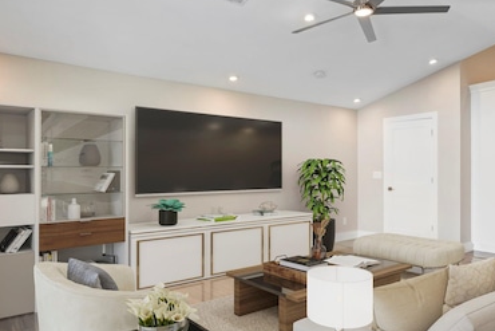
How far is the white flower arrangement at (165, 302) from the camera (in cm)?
189.6
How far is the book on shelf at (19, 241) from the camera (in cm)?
366.6
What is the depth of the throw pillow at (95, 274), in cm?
247.3
